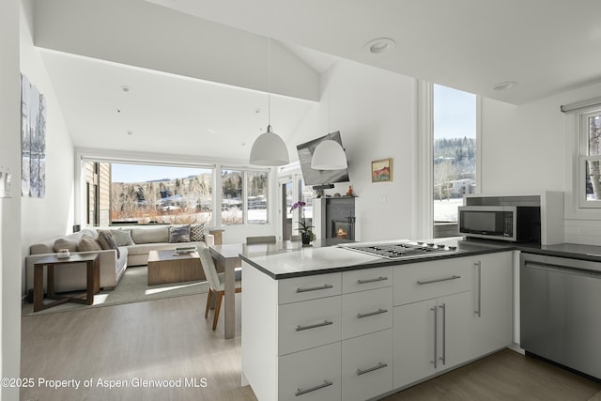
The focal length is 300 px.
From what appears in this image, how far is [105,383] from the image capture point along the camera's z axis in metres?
2.01

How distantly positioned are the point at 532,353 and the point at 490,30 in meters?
2.28

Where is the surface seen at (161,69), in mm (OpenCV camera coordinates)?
(-2106, -1972, 4582)

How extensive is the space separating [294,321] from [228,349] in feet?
4.31

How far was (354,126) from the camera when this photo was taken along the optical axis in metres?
5.06

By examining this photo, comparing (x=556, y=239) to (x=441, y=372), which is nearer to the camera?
(x=441, y=372)

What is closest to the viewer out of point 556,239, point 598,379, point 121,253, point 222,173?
point 598,379

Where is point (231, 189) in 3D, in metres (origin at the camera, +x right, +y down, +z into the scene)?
(-1.81, -0.29, 7.93)

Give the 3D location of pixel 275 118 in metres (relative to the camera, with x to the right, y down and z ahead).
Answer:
(-0.52, -1.70, 6.32)

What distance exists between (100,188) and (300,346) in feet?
23.9

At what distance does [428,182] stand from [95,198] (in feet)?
23.2

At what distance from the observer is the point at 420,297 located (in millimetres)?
1889

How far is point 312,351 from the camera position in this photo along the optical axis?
1521 mm

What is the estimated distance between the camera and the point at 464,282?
83.2 inches

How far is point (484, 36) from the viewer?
1656 mm

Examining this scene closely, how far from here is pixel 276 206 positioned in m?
8.16

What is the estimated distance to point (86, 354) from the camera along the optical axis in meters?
2.39

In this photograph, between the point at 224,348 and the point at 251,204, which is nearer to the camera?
the point at 224,348

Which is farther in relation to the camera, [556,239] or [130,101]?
[130,101]

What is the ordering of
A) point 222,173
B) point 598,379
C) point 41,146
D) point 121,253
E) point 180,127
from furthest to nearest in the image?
point 222,173
point 180,127
point 121,253
point 41,146
point 598,379

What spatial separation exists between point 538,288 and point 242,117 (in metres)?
5.39

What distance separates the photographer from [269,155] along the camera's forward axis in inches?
126

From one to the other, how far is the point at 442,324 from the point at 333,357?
2.75ft
